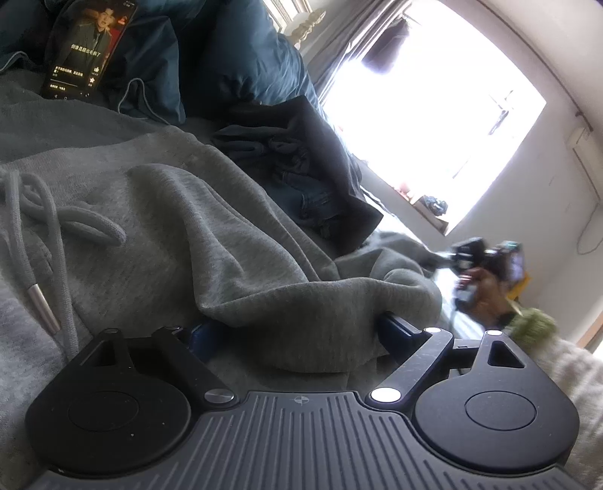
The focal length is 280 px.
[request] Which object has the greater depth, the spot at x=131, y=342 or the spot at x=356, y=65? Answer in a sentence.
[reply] For the spot at x=131, y=342 versus the spot at x=356, y=65, the deeper object is the spot at x=356, y=65.
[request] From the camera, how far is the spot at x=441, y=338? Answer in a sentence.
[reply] Relative to the camera, the spot at x=441, y=338 sits at a depth of 9.2 centimeters.
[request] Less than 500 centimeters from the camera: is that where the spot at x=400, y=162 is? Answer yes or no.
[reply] yes
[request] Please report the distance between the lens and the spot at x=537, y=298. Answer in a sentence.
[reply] By my estimate, the spot at x=537, y=298 is 195.3 centimeters from the camera.
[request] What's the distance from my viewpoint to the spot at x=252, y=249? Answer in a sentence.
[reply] From the lens, the spot at x=252, y=249 is about 15.1 centimeters away.
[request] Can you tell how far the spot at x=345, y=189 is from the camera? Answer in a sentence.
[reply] The estimated depth of the spot at x=345, y=189 from the camera is 38.4 centimeters.
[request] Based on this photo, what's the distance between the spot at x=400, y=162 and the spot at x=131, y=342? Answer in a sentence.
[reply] The actual distance between the spot at x=400, y=162 and the spot at x=131, y=342 is close to 273.2 centimeters.
